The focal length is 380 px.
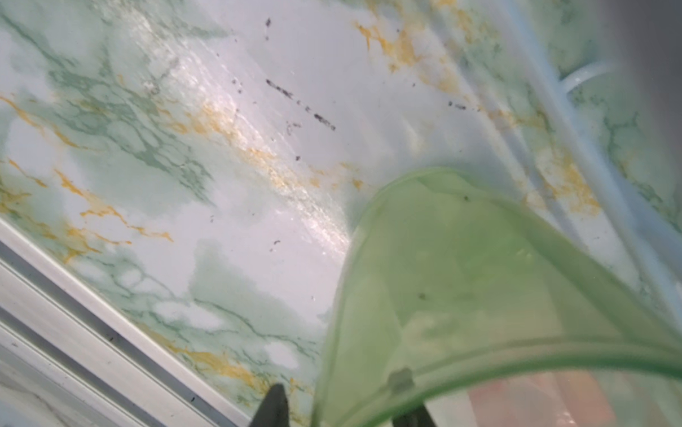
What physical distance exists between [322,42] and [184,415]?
0.184m

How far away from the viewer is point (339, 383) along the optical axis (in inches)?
3.32

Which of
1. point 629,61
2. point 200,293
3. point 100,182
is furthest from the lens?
point 200,293

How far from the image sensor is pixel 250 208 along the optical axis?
14.5 centimetres

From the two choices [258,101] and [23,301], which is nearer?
[258,101]

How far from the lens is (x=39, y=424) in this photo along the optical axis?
0.202 meters

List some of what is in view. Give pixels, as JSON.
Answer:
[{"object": "green tumbler", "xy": [498, 297]}]

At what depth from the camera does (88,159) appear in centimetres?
13.7

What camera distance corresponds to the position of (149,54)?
12.0 cm

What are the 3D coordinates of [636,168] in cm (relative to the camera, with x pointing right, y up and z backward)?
(10.5, 1.5, -13.4)

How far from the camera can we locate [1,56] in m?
0.122

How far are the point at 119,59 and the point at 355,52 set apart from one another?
0.256 feet

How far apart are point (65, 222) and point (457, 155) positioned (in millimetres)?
153

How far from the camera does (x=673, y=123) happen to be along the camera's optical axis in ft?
0.415

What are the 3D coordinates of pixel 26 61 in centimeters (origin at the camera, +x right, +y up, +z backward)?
(-10.4, 4.8, -12.2)

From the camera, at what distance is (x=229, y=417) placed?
0.199 m

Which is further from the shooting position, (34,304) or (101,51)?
(34,304)

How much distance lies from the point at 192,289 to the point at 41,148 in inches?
2.94
